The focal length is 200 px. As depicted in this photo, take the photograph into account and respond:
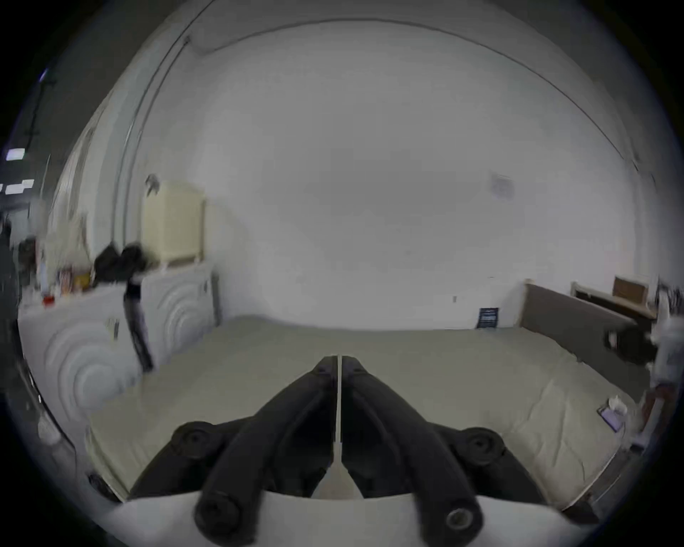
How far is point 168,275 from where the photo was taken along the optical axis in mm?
769

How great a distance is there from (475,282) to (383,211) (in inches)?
29.46

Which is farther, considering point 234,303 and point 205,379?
point 234,303

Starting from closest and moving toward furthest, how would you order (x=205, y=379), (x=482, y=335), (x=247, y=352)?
(x=205, y=379)
(x=247, y=352)
(x=482, y=335)

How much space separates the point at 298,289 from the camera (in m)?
1.221

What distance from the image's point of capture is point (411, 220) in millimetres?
1105

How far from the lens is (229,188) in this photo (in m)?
1.163

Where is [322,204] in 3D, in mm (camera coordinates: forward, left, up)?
(1133, 118, 408)

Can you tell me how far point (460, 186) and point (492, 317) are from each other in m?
0.907

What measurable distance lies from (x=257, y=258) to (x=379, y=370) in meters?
0.965

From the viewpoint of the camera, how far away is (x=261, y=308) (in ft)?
4.135

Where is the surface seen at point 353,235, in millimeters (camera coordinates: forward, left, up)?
(1148, -62, 221)

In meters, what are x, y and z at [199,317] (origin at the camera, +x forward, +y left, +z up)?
(1.002, 0.855, -0.259)

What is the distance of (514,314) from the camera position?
3.682 ft

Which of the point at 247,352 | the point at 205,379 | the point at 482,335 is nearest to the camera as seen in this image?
the point at 205,379

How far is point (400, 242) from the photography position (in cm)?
113.1

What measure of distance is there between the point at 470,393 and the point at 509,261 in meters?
0.999

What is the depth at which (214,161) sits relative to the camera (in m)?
1.145

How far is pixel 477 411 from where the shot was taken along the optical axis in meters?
0.461

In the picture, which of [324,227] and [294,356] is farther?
[324,227]

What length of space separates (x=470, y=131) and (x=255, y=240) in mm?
1605

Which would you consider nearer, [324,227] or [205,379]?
[205,379]

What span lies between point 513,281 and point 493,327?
14.01 inches
